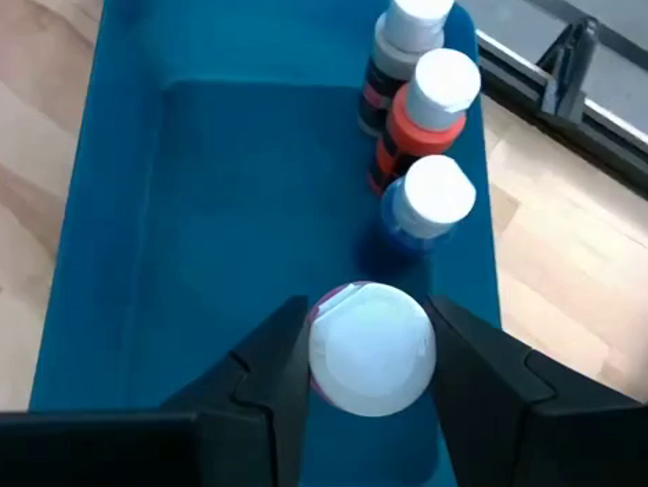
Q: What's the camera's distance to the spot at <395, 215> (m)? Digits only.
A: 0.179
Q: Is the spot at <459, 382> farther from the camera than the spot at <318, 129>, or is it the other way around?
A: spot at <318, 129>
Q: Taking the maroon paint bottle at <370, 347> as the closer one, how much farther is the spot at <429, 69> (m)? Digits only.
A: 0.086
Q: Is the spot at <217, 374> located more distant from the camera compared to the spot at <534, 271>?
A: no
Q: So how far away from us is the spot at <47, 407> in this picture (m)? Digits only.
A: 0.172
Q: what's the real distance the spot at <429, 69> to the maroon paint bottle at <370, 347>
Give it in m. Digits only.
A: 0.129
